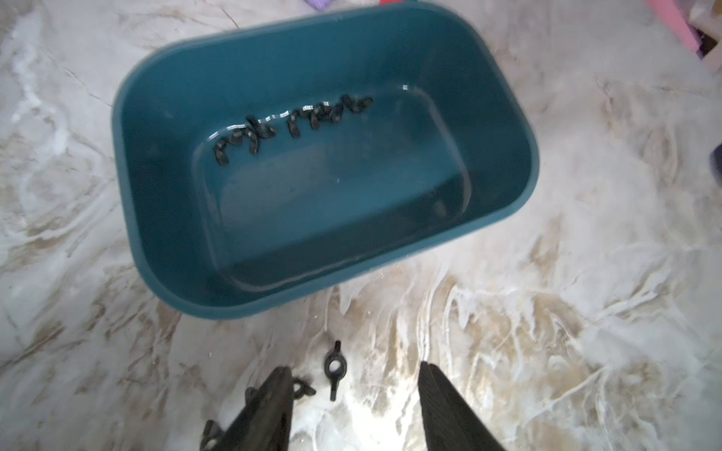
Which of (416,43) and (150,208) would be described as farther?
(416,43)

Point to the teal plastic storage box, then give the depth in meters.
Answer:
(487, 117), 0.183 meters

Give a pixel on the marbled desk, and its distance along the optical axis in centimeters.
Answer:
[548, 312], 20.2 centimeters

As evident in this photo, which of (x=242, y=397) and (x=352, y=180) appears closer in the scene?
(x=242, y=397)

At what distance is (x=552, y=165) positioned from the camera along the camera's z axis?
0.776 feet

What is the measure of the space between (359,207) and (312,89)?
10.2 centimetres

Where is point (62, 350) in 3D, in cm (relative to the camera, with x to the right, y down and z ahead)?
(-19.4, 7.1, 16.6)

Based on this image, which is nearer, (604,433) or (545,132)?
(604,433)

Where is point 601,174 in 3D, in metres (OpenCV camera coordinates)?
(0.232, -0.054, 0.239)

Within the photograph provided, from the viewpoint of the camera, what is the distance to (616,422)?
18.7 centimetres

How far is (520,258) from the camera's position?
211mm

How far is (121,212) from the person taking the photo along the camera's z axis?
191 mm

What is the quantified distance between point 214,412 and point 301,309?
0.080 metres

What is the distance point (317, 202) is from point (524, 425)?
0.706ft

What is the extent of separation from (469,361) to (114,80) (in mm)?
362

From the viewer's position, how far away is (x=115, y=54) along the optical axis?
0.223 meters

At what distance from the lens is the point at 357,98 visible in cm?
22.8

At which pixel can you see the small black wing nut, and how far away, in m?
(331, 369), 0.178 m

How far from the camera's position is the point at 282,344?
7.05 inches

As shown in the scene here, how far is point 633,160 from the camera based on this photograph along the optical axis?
0.810 feet
